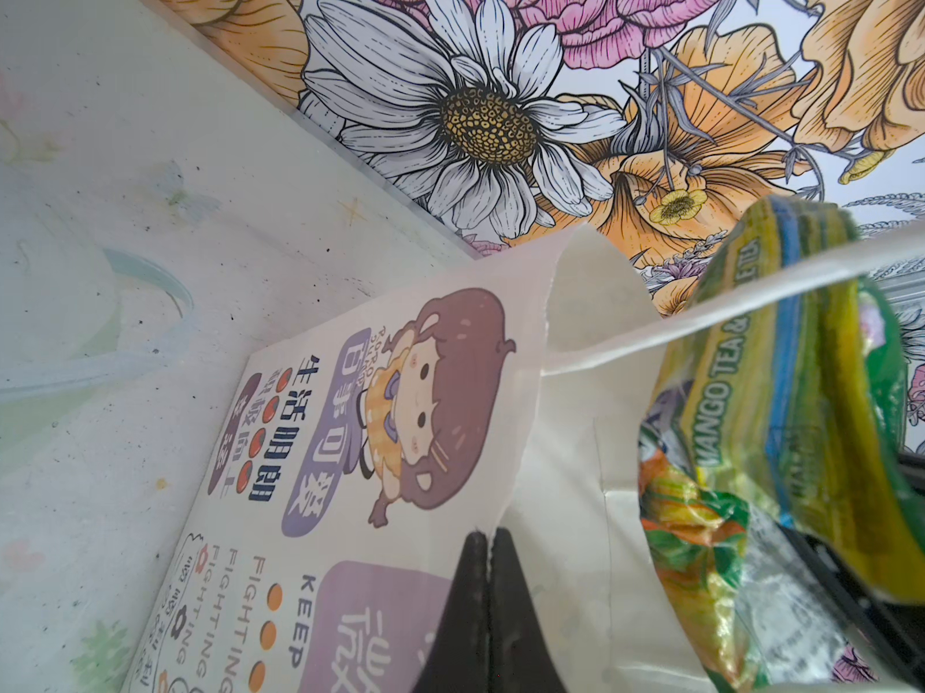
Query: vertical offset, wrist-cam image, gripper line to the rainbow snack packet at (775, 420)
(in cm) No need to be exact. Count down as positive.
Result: -3
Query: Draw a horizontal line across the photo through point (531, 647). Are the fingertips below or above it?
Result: above
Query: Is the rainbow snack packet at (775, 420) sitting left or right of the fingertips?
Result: right
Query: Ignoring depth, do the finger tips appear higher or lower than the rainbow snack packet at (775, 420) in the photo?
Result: lower
